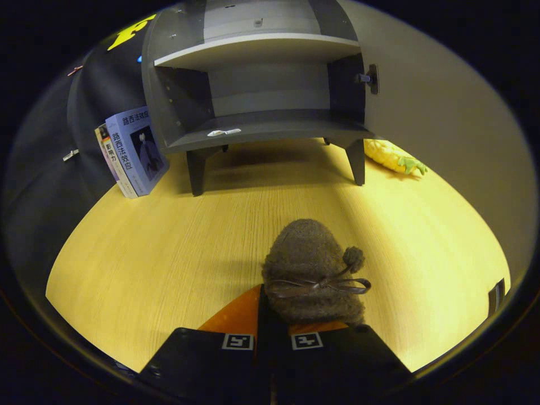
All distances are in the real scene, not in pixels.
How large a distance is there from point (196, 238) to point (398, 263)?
30.1 centimetres

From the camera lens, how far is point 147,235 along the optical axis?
281 millimetres

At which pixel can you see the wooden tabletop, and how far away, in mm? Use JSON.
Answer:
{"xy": [144, 259], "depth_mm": 229}

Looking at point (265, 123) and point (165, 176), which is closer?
point (265, 123)

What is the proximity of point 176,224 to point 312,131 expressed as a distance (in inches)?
11.76

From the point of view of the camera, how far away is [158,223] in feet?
1.02

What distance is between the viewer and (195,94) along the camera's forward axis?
0.35 m

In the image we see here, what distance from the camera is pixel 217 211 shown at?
32.8 centimetres

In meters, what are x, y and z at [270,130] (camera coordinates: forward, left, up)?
(0.264, 0.000, 0.129)

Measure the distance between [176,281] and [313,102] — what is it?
22.84 inches

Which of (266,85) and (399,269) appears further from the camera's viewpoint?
(266,85)

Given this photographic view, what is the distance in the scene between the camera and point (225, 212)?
0.32 meters

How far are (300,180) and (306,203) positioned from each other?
91 millimetres

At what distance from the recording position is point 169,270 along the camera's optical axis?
0.691 ft

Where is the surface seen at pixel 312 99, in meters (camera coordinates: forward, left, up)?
(0.439, -0.122, 0.346)

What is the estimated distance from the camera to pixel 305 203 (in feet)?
1.05

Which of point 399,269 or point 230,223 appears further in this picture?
point 230,223

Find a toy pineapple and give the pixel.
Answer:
(392, 157)

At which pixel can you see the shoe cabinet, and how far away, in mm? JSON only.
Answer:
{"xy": [257, 84], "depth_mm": 417}

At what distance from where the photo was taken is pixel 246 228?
0.28 metres
